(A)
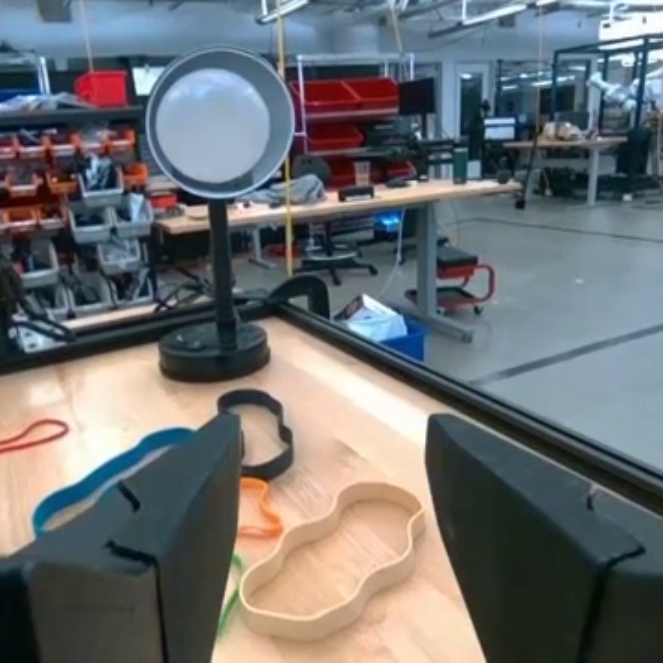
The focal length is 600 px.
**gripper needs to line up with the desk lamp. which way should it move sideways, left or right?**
left

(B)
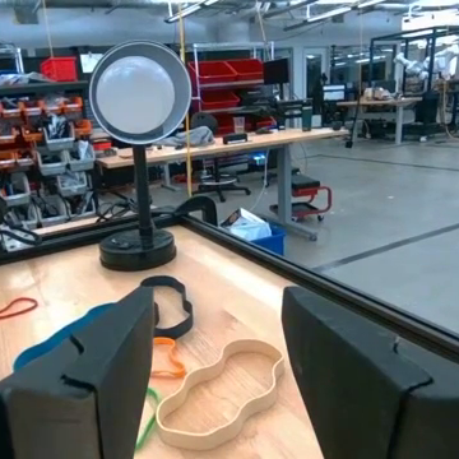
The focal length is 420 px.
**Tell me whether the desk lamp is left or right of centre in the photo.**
left

